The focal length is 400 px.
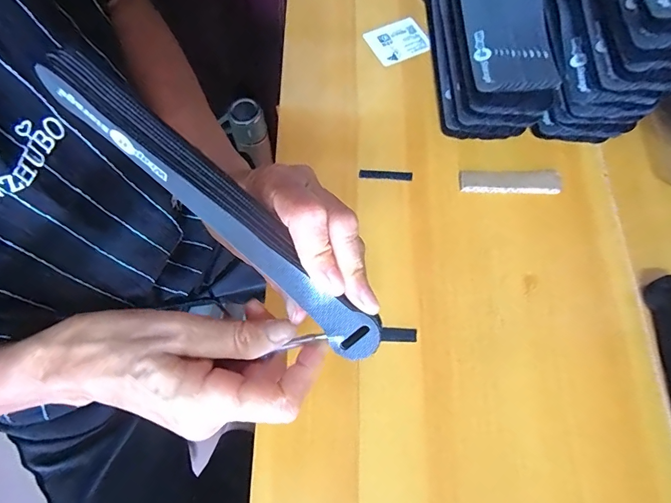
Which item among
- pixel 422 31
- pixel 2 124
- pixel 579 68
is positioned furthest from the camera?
pixel 422 31

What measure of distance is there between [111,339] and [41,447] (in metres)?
0.29

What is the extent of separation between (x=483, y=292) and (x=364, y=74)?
0.25 m

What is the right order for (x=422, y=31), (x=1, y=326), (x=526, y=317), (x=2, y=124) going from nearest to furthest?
1. (x=2, y=124)
2. (x=1, y=326)
3. (x=526, y=317)
4. (x=422, y=31)

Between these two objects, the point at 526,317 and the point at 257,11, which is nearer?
the point at 526,317

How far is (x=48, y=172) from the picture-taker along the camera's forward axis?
212 millimetres

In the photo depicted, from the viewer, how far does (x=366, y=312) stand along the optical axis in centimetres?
20.6

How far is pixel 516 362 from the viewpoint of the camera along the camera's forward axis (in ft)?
1.02

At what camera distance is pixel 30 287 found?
244 mm

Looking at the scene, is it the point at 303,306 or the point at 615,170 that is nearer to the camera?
the point at 303,306

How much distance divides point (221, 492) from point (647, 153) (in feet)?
1.85

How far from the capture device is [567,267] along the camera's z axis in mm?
341

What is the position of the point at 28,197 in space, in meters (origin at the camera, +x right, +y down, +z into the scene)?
(-0.167, -0.029, 0.210)

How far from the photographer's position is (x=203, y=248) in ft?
1.26

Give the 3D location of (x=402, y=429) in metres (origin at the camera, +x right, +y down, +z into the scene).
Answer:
(0.048, 0.131, 0.285)

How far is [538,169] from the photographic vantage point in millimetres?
376

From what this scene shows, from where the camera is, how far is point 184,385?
18.0 centimetres

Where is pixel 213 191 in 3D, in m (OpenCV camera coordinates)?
(-0.057, -0.028, 0.186)

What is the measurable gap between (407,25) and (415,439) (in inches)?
16.05

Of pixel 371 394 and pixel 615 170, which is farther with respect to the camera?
pixel 615 170

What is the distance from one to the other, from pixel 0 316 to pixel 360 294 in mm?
207

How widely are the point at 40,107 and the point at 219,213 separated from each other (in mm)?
108

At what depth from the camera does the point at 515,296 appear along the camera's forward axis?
0.33 meters
